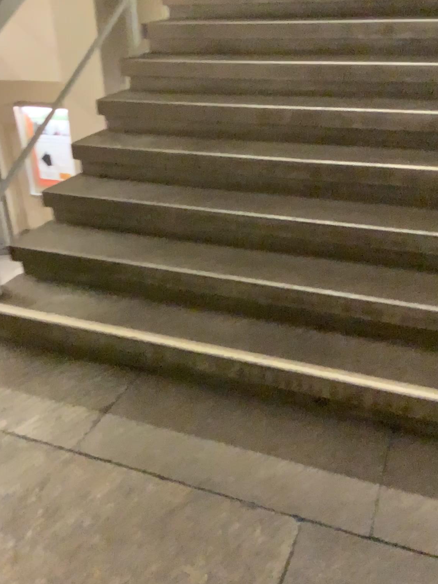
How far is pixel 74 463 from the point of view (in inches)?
76.6

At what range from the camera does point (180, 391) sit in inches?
88.6

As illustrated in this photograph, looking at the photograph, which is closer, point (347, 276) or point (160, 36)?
point (347, 276)

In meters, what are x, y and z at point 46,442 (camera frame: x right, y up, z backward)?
(-0.58, -0.50, -2.04)

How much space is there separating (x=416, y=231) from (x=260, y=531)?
127cm

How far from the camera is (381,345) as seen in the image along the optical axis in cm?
218

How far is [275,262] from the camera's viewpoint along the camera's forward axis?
2463 mm

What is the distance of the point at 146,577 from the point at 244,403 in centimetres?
74

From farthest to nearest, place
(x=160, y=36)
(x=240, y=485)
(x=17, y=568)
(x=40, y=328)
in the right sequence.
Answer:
(x=160, y=36) > (x=40, y=328) > (x=240, y=485) > (x=17, y=568)

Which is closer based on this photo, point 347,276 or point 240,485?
point 240,485

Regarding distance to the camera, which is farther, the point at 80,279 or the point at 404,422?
the point at 80,279

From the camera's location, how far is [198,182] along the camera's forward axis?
283cm

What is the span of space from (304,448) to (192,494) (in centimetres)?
39

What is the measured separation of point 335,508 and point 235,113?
1957mm

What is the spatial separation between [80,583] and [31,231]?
1.66 metres

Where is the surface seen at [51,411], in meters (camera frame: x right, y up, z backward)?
(-0.60, -0.43, -2.18)

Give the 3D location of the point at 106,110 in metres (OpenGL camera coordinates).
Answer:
(-0.60, 0.97, -3.19)

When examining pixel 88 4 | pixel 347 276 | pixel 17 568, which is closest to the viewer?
pixel 17 568

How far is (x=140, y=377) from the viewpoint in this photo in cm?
234

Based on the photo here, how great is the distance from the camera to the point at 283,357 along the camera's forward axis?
7.05ft

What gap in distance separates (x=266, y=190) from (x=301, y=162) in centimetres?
20

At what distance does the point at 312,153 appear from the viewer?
2709mm

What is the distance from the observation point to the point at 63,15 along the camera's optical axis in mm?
4368
